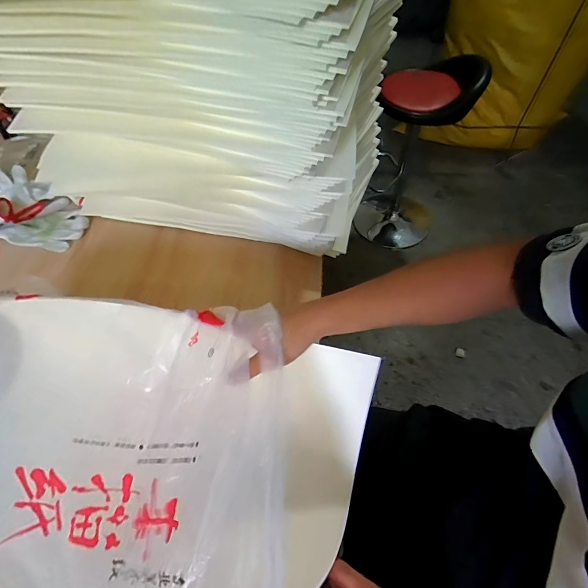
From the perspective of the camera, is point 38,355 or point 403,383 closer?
point 38,355

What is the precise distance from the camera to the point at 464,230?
1890 millimetres

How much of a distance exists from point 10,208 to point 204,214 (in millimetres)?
442

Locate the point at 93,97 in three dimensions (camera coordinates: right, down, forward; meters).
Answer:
(-0.276, -0.270, 0.482)

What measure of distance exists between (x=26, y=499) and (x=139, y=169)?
45.8 cm

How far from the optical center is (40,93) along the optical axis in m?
0.503

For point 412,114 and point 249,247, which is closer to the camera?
point 249,247

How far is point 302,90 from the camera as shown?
1.261ft

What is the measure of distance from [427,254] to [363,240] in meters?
0.343

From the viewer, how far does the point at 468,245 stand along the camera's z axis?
1.881 meters

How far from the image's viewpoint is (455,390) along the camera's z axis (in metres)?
1.327

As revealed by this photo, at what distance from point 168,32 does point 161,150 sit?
161 millimetres

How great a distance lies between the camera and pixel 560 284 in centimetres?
32.8

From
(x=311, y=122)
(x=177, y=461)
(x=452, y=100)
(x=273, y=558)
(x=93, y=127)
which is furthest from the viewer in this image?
(x=452, y=100)

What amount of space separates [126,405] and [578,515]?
440 millimetres

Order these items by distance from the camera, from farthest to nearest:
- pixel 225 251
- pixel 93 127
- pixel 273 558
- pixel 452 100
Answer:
pixel 452 100
pixel 225 251
pixel 93 127
pixel 273 558

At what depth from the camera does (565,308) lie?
0.323 metres

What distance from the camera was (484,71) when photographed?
1242 millimetres

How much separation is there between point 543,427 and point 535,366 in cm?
129.4

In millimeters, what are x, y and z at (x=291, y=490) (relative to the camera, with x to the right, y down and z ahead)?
(-3, 239, 425)

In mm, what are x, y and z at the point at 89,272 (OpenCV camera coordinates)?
(-398, -42, 683)

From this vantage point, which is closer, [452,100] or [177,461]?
[177,461]

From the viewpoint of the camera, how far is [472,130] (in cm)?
191.3
